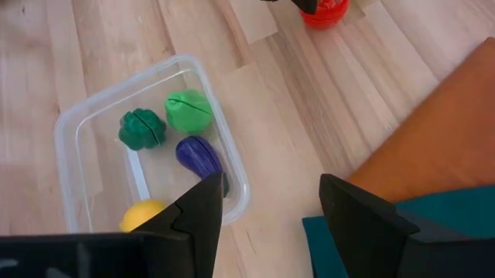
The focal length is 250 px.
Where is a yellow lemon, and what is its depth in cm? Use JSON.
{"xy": [147, 208], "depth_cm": 24.7}
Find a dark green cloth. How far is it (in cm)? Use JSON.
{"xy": [461, 208], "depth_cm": 21.2}
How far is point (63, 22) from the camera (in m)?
0.40
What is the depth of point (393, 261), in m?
0.07
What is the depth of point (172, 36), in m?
0.34
